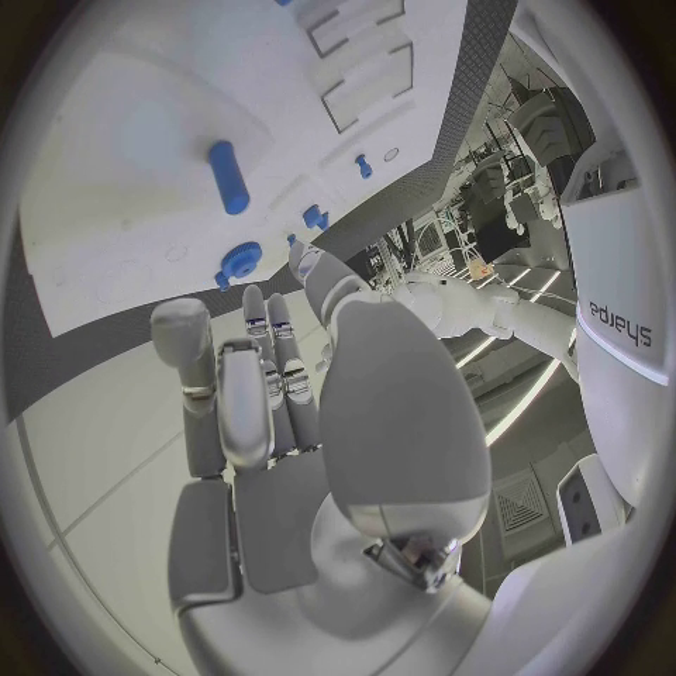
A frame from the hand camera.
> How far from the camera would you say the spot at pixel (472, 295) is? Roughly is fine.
~36 centimeters
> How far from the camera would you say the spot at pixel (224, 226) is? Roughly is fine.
~17 centimeters
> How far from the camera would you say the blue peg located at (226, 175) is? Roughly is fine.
~9 centimeters
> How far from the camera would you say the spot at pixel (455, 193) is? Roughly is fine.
~207 centimeters
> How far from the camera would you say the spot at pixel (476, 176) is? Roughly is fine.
~124 centimeters
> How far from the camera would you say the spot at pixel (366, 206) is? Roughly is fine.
~34 centimeters
